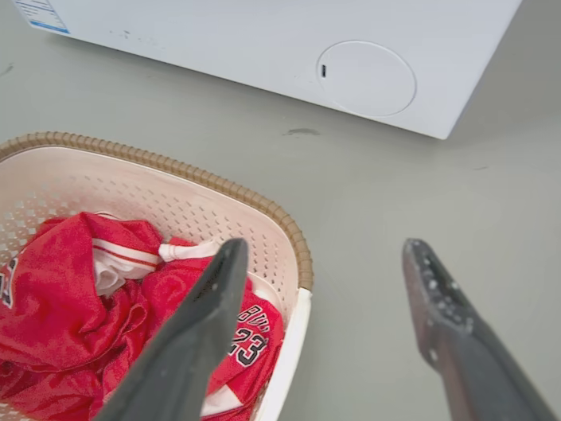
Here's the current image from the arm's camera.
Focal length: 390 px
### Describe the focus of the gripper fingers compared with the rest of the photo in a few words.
Fingers blurry, background sharper

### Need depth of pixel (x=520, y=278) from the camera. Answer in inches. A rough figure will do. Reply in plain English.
In camera coordinates, pixel (x=520, y=278) has a depth of 16 inches.

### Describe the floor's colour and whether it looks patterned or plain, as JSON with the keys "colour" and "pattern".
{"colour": "grey", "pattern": "plain"}

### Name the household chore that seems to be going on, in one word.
Laundry

